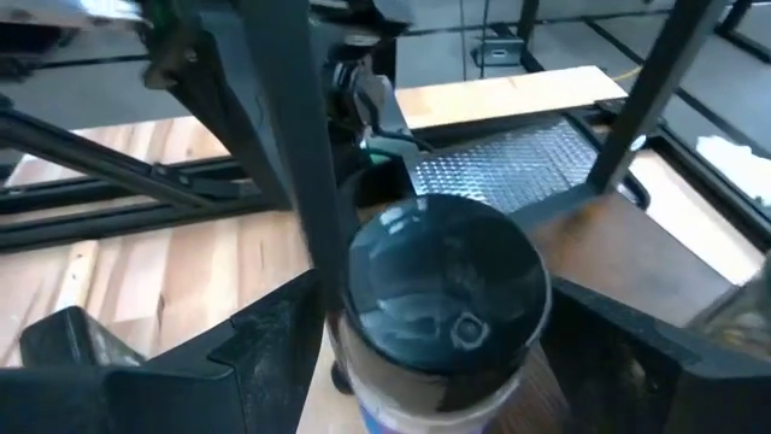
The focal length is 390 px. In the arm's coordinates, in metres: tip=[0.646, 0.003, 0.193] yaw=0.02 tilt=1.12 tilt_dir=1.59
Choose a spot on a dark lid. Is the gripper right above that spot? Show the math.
Dark lid: at (398, 242)
Going straight down, the gripper lands at: (430, 284)
Offset right in the image: about -0.009 m
Offset up in the image: about -0.005 m, ignoring height (the point only appears above the landing spot because of the viewpoint)
Image right, in the arm's axes = (cos(yaw), sin(yaw)) = (cos(0.02), sin(0.02)) = (1.000, 0.020)
Image up, in the arm's axes = (-sin(yaw), cos(yaw)) = (-0.020, 1.000)
Move = offset right * image right + offset up * image up = -0.009 * (1.000, 0.020) + (-0.005) * (-0.020, 1.000) = (-0.009, -0.005) m
Target = tip + move = (0.646, 0.003) + (-0.009, -0.005) = (0.637, -0.002) m
Distance to move = sqrt((-0.009)^2 + (-0.005)^2) = 0.010 m
Lined up (within 0.02 m)? 0.010 < 0.02, so yes
